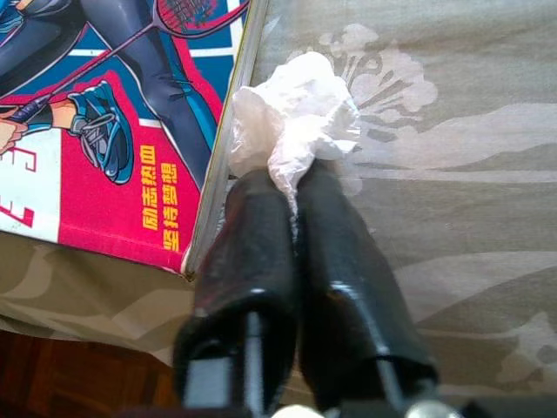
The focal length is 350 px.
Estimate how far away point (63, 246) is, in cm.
11.4
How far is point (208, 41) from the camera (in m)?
0.115
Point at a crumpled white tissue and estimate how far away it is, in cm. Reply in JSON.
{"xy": [296, 122], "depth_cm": 9.9}
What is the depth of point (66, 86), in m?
0.129
